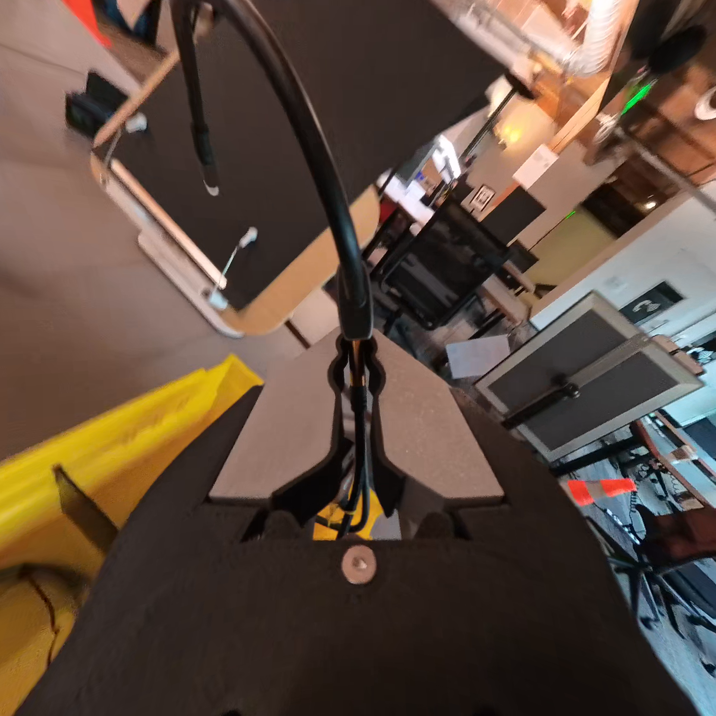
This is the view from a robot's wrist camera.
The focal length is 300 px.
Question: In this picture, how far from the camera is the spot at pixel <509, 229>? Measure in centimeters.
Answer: 242.3 cm from the camera.

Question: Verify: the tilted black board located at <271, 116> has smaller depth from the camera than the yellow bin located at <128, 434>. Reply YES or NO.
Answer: NO

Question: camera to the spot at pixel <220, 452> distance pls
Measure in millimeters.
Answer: I'd estimate 73 mm.

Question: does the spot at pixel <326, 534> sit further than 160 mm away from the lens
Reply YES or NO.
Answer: YES

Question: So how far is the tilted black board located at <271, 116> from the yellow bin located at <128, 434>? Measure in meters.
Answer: I get 0.381 m.

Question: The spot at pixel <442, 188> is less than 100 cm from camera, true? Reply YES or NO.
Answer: NO

